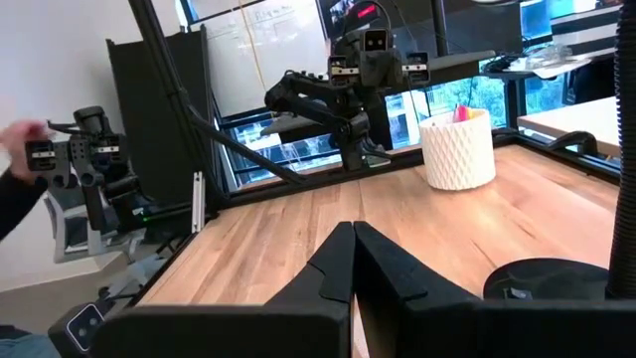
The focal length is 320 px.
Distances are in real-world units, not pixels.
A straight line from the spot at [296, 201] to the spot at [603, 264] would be 0.553 metres long.
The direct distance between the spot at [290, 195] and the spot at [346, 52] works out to 0.363 metres.
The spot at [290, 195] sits 0.809 metres from the camera.
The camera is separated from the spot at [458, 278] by 0.367 metres.
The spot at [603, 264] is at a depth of 0.331 metres.
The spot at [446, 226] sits 0.481 metres from the camera.
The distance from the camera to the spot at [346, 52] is 0.629 metres.
